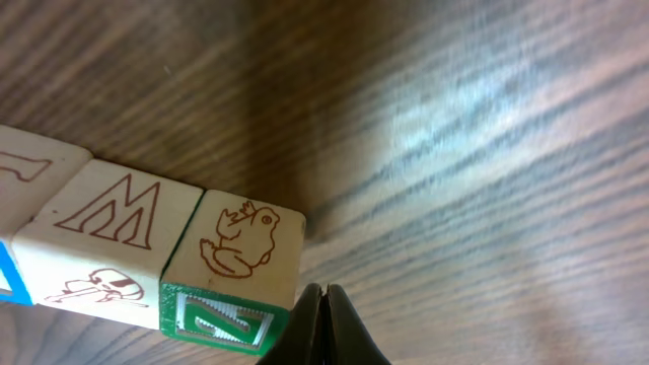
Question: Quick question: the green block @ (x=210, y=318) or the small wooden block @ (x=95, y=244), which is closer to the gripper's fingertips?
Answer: green block

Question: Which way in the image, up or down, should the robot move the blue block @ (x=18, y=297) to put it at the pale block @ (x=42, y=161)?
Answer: up

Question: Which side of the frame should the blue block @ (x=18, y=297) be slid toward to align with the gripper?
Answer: right

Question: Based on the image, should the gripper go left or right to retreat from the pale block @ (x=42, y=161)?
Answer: right

